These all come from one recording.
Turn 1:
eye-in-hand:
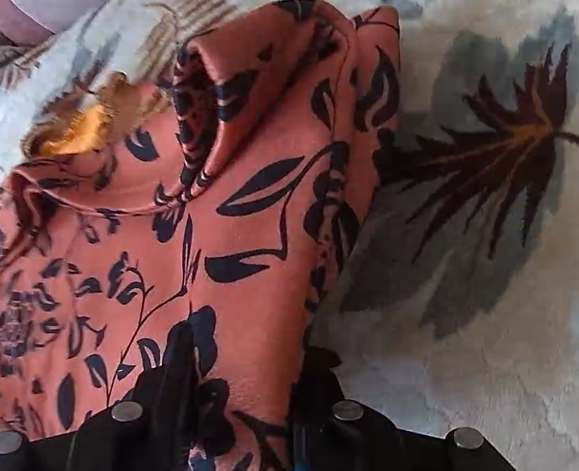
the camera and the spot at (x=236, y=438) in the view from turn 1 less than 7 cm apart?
no

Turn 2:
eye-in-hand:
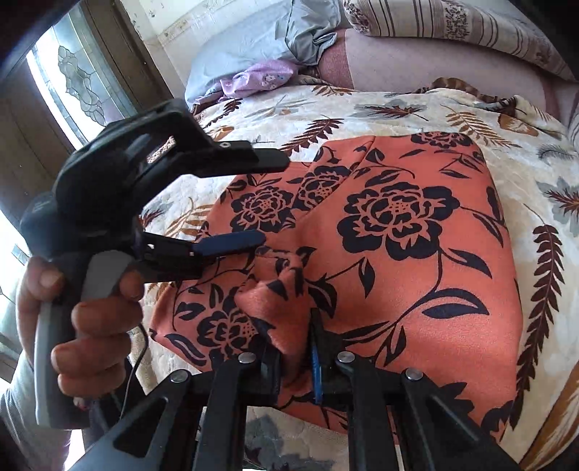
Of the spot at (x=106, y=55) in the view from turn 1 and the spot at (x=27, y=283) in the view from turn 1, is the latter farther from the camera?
no

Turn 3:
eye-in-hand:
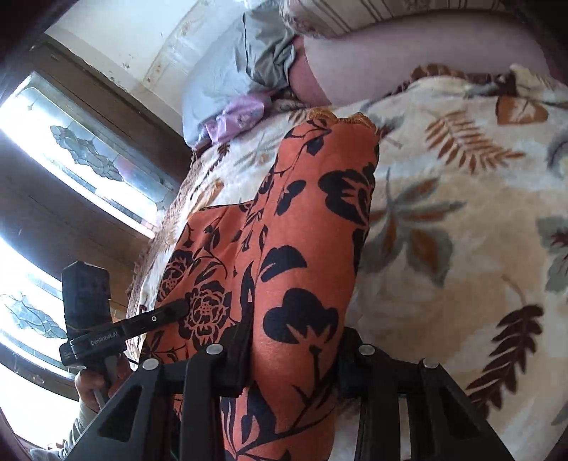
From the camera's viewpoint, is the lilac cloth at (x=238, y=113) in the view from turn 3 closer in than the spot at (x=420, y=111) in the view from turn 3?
no

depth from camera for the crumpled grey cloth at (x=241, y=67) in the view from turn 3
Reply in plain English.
The crumpled grey cloth at (x=241, y=67) in the view from turn 3 lies at roughly 45.3 cm from the camera.

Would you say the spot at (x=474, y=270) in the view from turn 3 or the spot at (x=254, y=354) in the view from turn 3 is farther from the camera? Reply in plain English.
Of the pair the spot at (x=474, y=270) in the view from turn 3 and the spot at (x=254, y=354) in the view from turn 3, the one farther out is the spot at (x=474, y=270) in the view from turn 3.

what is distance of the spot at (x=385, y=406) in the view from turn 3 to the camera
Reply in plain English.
The camera sees the spot at (x=385, y=406) in the view from turn 3 at a depth of 4.8 cm.

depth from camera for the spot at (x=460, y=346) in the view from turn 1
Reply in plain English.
Relative to the camera, the spot at (x=460, y=346) in the view from turn 1 sits at a depth of 15.2 cm.

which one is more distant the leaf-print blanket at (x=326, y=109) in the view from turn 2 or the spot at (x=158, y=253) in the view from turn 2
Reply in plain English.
Of the leaf-print blanket at (x=326, y=109) in the view from turn 2 and the spot at (x=158, y=253) in the view from turn 2, the one with the larger depth is the leaf-print blanket at (x=326, y=109) in the view from turn 2.

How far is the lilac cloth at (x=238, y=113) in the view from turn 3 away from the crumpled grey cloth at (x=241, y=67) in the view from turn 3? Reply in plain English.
The straight-line distance between the lilac cloth at (x=238, y=113) in the view from turn 3 and the crumpled grey cloth at (x=241, y=67) in the view from turn 3 is 15.7 cm.

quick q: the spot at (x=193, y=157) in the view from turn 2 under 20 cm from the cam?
yes

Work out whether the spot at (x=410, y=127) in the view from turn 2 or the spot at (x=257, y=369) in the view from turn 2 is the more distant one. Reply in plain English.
Between the spot at (x=410, y=127) in the view from turn 2 and the spot at (x=257, y=369) in the view from turn 2, the greater distance from the camera belongs to the spot at (x=410, y=127) in the view from turn 2.

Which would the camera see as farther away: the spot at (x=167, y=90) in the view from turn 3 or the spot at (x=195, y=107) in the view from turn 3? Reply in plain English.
Comparing how far the spot at (x=167, y=90) in the view from turn 3 and the spot at (x=195, y=107) in the view from turn 3 are from the camera, the farther is the spot at (x=167, y=90) in the view from turn 3.

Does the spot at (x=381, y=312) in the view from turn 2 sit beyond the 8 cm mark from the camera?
yes

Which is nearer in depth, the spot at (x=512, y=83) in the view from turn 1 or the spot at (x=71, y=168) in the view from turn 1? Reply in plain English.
Of the spot at (x=512, y=83) in the view from turn 1 and the spot at (x=71, y=168) in the view from turn 1, the camera is closer to the spot at (x=512, y=83) in the view from turn 1.

